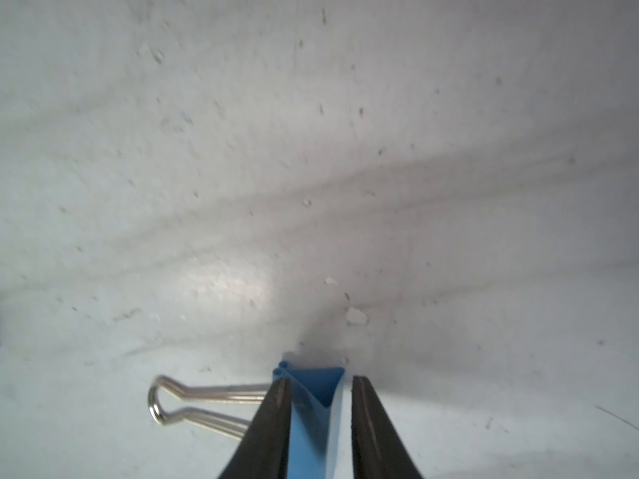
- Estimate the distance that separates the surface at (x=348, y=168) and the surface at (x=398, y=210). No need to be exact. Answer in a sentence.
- A string stretched from the surface at (x=348, y=168) to the surface at (x=398, y=210) would measure 0.02m.
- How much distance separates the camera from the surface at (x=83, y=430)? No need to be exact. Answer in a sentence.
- The estimated depth of the surface at (x=83, y=430) from the camera is 0.12m.
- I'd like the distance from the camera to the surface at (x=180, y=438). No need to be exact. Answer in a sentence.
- The camera sees the surface at (x=180, y=438) at a depth of 0.12m.
